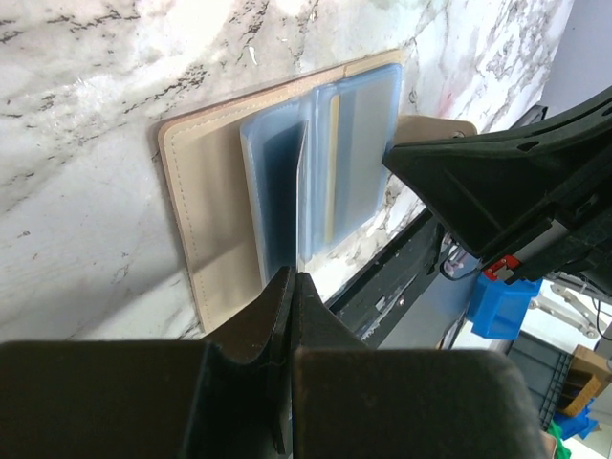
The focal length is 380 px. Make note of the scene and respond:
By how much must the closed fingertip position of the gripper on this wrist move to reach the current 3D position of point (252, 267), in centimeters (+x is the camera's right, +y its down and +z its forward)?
(-2.1, -0.2, 3.8)

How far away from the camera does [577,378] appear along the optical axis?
229.9 cm

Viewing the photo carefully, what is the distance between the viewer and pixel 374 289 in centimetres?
34.9

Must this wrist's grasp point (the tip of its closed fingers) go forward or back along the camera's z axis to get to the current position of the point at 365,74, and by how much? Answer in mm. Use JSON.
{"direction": "forward", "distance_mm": 42}

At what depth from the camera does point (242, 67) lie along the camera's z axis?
0.448ft

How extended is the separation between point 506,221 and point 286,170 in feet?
0.39

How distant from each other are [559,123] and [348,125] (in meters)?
0.10

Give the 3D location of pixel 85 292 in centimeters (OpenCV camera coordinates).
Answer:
(-7.4, 1.9, 12.3)

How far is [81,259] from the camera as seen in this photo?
0.12m

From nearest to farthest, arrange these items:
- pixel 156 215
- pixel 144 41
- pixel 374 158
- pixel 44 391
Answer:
1. pixel 44 391
2. pixel 144 41
3. pixel 156 215
4. pixel 374 158

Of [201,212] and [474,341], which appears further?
[474,341]

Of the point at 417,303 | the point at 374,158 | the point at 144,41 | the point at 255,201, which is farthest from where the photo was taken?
the point at 417,303

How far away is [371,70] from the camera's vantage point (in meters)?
0.20

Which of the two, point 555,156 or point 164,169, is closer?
point 164,169

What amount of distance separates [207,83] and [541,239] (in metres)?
0.16

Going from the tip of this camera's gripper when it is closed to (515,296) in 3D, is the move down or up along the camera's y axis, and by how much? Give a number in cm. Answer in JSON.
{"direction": "down", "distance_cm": 11.2}

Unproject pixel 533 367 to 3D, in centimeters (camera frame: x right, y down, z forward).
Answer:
(145.6, 86.6, 240.3)

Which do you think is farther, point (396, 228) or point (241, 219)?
point (396, 228)

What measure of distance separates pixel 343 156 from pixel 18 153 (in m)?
0.14

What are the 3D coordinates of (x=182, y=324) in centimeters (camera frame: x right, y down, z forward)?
(-5.6, 4.0, 16.5)

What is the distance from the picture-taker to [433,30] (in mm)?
239

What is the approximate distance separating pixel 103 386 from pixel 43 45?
94mm

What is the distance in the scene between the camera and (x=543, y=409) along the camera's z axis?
2182 millimetres

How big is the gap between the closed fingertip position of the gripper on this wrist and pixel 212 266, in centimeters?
3.9

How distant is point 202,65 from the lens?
0.12 meters

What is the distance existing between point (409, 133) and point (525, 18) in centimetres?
26.4

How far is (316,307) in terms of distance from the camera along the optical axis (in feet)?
0.34
